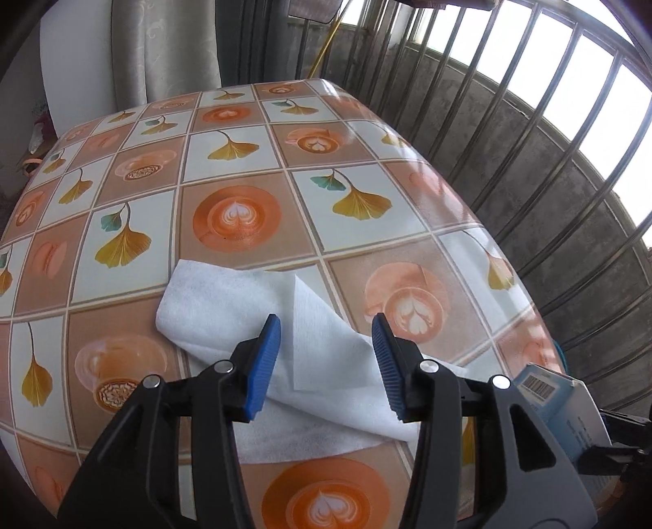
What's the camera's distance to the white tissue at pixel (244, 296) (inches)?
5.3

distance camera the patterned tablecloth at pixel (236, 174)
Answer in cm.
20.1

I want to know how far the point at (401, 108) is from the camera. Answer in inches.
40.3

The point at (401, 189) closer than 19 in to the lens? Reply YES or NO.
YES

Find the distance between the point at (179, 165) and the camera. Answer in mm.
199

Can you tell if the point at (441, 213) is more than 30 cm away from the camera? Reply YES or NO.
NO

